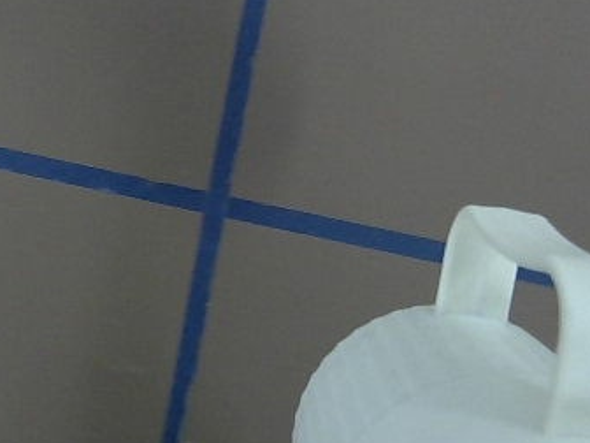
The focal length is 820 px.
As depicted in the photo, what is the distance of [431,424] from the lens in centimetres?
15.9

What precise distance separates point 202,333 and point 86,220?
77mm

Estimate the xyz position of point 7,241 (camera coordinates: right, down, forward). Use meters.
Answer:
(-0.136, 0.010, 0.381)

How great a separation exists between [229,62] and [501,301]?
22.0 cm

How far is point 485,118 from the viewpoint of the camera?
0.395m

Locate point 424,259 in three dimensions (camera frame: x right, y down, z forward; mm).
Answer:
(62, 18, 396)

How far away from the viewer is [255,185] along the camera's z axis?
1.276ft

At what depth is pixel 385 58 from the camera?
390mm

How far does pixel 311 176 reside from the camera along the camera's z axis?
0.391 metres

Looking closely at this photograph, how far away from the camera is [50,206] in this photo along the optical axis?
1.254 ft

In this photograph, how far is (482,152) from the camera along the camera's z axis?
1.297ft

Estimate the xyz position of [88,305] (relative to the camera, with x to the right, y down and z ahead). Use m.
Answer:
(-0.098, 0.040, 0.386)

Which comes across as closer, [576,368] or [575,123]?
[576,368]

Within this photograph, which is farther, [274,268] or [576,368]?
[274,268]

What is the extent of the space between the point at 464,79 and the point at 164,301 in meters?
0.178

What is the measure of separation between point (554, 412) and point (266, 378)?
25.3 cm

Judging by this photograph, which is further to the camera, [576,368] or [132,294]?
[132,294]

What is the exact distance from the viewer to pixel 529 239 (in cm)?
17.3

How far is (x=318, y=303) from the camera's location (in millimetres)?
393

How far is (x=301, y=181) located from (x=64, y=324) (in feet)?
0.431

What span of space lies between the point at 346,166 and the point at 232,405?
126 millimetres
